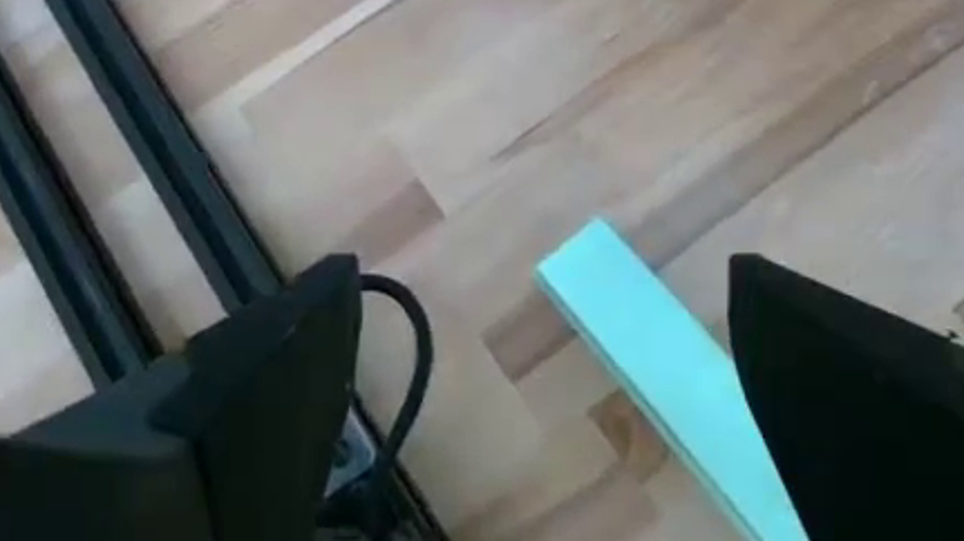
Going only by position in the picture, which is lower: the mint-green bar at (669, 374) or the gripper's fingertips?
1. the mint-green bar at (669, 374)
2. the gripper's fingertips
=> 1.
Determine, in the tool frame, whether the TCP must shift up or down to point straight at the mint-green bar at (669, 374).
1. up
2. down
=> 2.
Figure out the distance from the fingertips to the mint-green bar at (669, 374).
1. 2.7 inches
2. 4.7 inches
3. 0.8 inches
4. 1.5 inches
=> 2.
